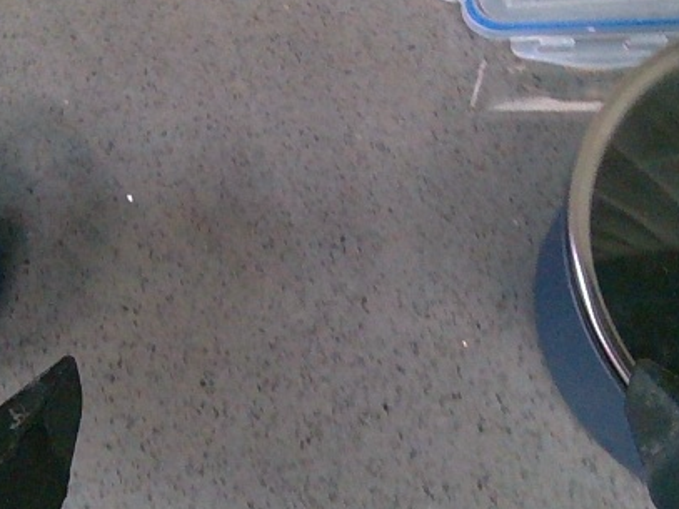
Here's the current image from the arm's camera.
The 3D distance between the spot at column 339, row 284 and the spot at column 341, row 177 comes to 5 centimetres.
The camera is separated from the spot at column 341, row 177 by 33 centimetres.
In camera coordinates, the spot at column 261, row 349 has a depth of 30 centimetres.
